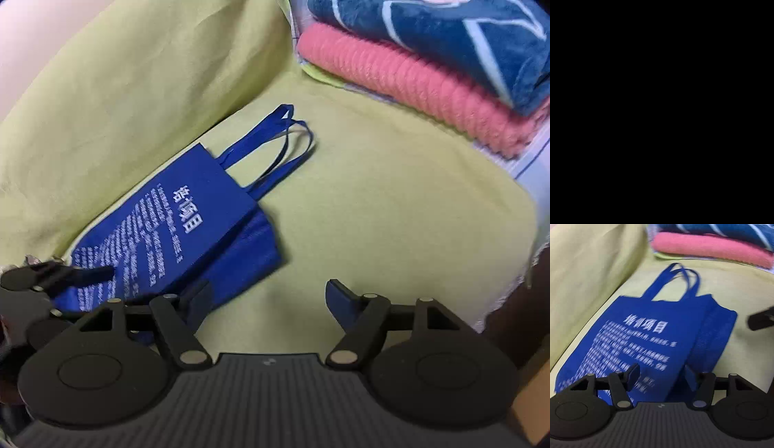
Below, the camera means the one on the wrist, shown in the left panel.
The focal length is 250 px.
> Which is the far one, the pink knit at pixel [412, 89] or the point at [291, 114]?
point at [291, 114]
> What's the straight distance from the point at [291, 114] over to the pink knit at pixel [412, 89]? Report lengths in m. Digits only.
0.20
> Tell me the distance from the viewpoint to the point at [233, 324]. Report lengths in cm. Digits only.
22
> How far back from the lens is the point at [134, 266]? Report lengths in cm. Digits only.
31
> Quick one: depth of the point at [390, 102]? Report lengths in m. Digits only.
0.34
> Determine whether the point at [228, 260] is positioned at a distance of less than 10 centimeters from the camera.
no
